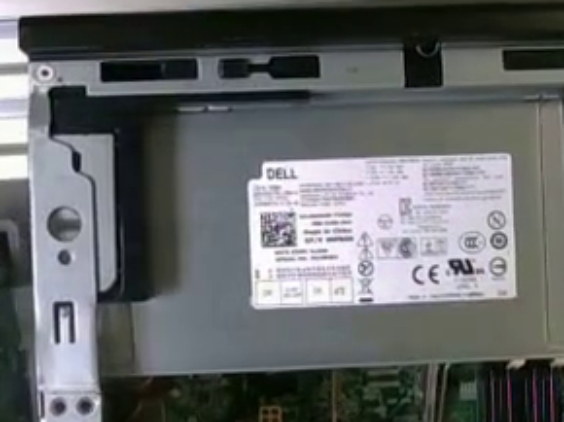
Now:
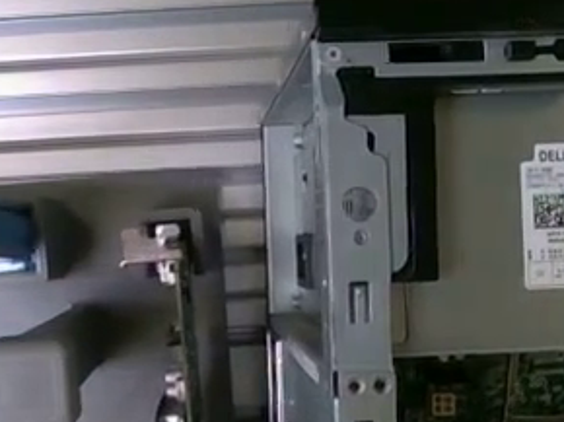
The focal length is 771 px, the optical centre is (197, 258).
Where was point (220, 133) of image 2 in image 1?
hidden
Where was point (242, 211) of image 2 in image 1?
hidden
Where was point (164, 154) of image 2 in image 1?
[0, 165]
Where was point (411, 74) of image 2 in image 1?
[123, 93]
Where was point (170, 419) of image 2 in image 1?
out of view
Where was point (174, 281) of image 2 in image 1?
out of view
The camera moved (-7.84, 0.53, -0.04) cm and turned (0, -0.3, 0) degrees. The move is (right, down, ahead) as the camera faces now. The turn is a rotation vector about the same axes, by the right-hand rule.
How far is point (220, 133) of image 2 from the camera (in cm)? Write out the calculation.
Match in image 1: hidden, so can't triangulate
Depth by eye ≈ 37.8 cm
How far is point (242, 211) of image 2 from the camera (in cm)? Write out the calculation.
Match in image 1: hidden, so can't triangulate
Depth by eye ≈ 37.8 cm
